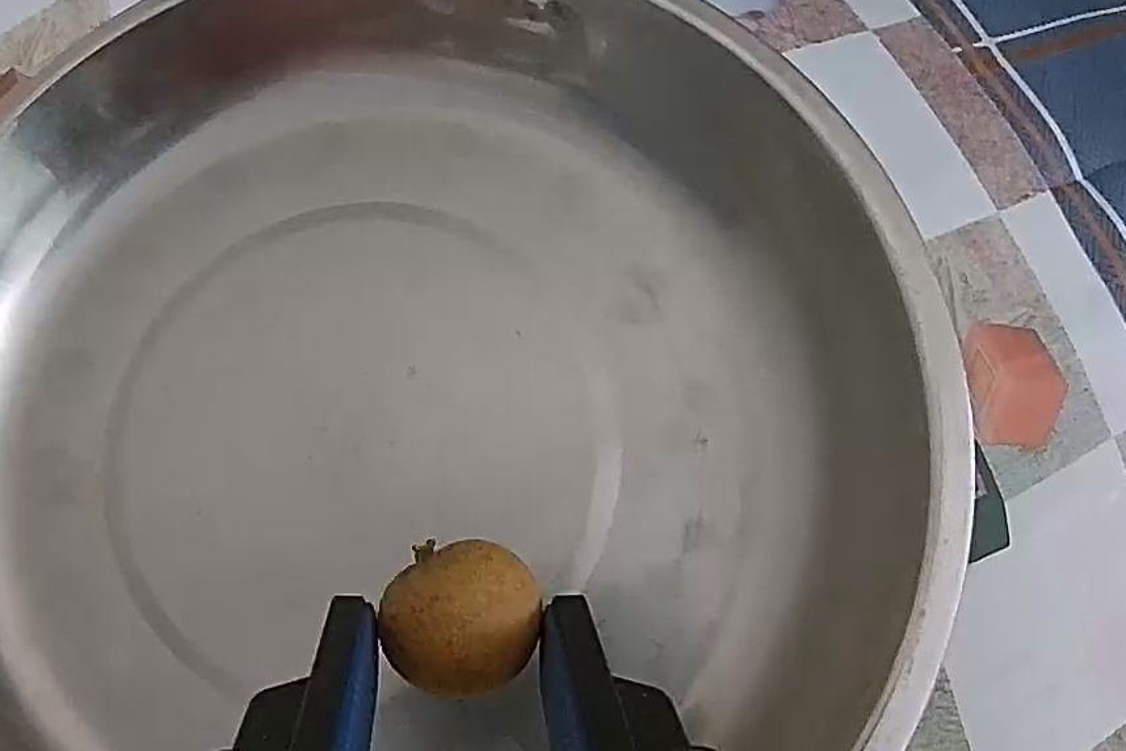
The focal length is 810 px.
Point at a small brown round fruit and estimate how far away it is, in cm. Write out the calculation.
Location: (461, 621)
Edge pixels: (457, 540), (463, 698)
Apparent size = √((463 − 457)² + (698 − 540)²) = 158 px
Actual size ≈ 2.4 cm
Depth = focal length × actual size / apparent size = 810 × 2.4 / 158 = 12.3 cm
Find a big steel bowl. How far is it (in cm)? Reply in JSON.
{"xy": [400, 298], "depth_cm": 17.6}
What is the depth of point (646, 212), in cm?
17.0
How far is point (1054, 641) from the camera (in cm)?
13.3
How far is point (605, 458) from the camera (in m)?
0.160
